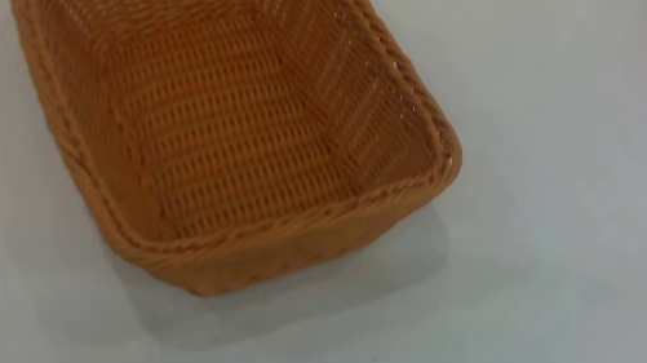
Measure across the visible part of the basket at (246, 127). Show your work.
Actual span ~ 19.5 cm
Edges: (62, 155), (395, 43)
Span in pixels = sqrt((395 - 62)**2 + (155 - 43)**2) = 351 px
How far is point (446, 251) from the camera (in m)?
0.507
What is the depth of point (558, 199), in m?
0.533
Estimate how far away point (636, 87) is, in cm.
59.0
